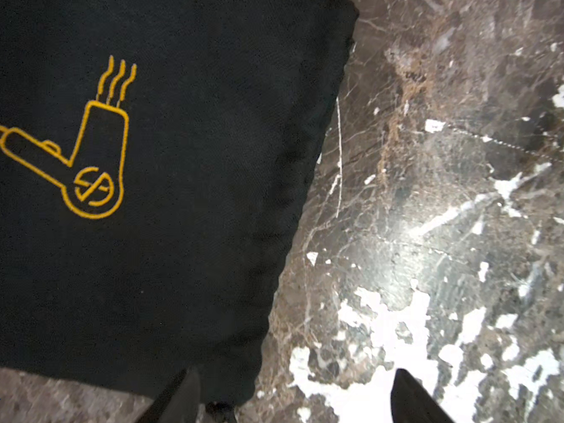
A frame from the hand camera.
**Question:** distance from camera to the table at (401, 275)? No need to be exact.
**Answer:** 0.16 meters

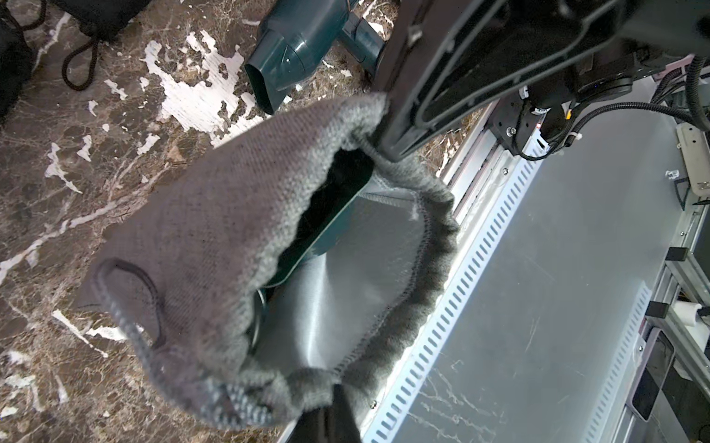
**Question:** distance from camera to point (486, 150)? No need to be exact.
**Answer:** 0.47 meters

